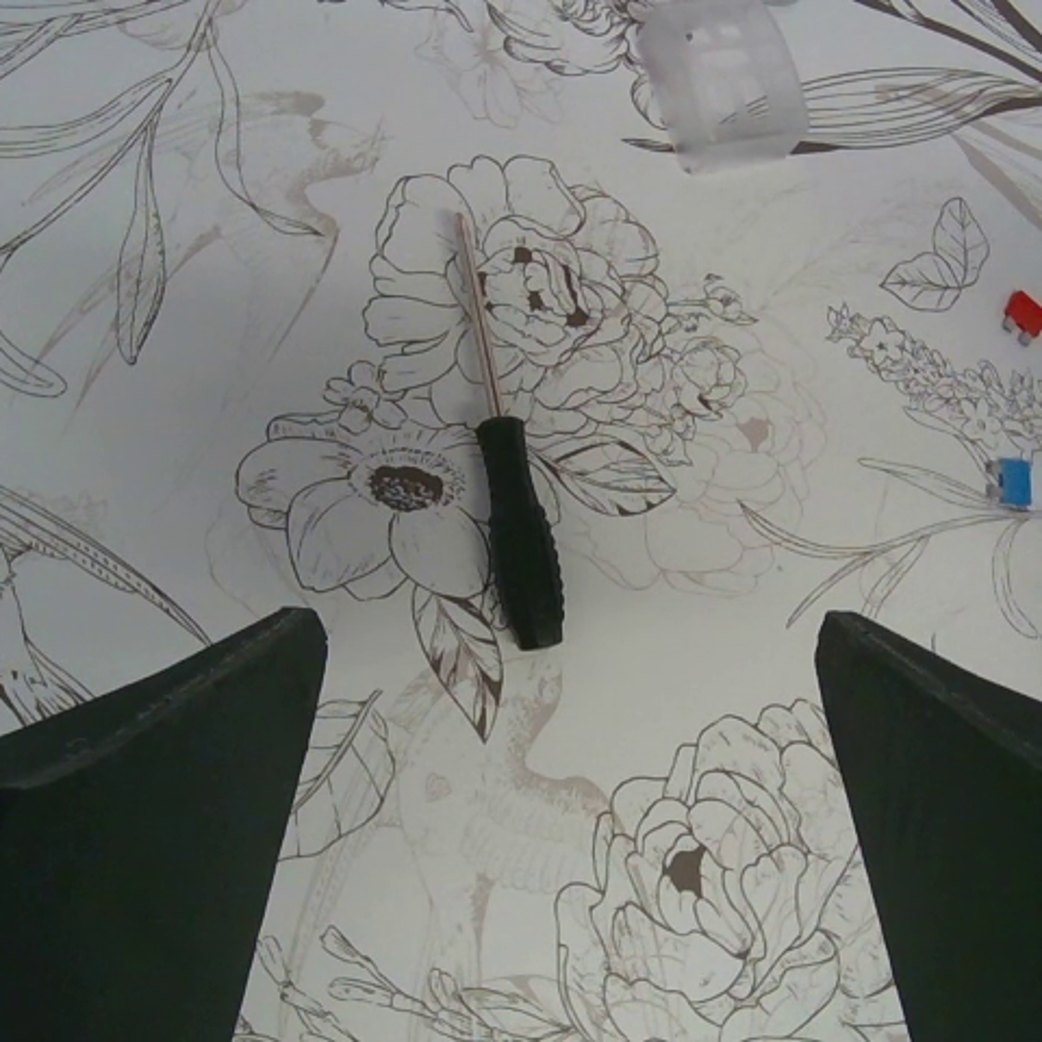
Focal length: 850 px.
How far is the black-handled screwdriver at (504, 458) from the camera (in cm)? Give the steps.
Real size ≈ 14.8 cm
Opposite edges: (457, 220), (542, 648)
Size in the image = √((542 - 457)² + (648 - 220)²) = 436 px
Depth = focal length · real size / size in the image = 850 · 14.8 / 436 = 28.9 cm
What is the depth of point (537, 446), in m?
0.286
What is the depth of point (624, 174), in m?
0.315
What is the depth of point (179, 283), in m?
0.258
